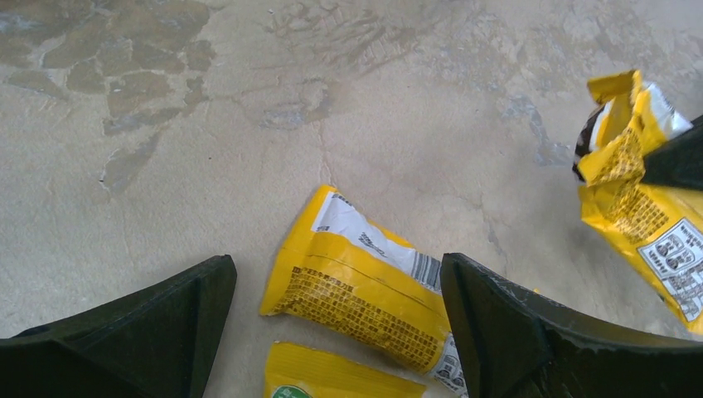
Prompt: What distance lies between the face-down packet at (365, 290) and the tips of the gripper?
Response: approx. 1.6cm

